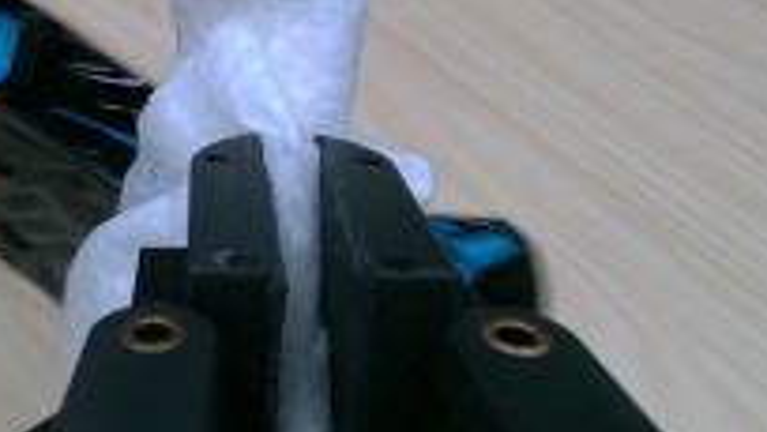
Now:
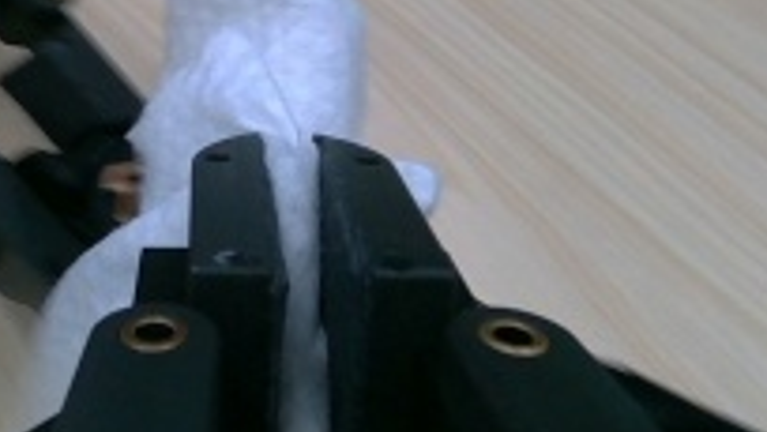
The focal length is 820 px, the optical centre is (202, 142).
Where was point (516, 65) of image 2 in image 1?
out of view
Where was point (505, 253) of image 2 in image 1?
hidden
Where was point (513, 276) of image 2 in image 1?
hidden
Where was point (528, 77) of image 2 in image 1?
out of view
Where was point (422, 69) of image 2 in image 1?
out of view
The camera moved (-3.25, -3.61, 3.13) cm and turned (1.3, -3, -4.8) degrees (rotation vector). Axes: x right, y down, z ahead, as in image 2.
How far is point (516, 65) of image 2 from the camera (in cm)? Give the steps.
Match in image 1: out of view, so can't triangulate
Depth: about 24.9 cm
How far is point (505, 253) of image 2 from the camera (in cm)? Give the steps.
Match in image 1: hidden, so can't triangulate
Depth: about 20.2 cm
